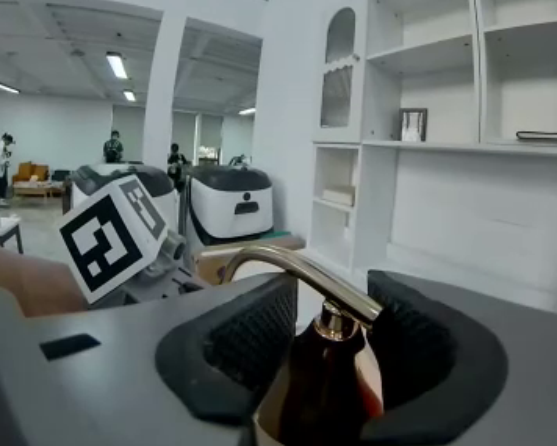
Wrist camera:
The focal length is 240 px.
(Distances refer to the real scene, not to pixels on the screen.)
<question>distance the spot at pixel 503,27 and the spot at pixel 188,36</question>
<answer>279.5cm</answer>
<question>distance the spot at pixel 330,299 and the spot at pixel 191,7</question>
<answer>247.2cm</answer>
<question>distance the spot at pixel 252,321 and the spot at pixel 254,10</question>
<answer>267.5cm</answer>
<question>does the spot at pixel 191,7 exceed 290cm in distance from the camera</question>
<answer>No</answer>
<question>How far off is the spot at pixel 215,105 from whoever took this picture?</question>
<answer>405.2cm</answer>
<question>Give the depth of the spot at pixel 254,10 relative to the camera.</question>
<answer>175.8cm</answer>
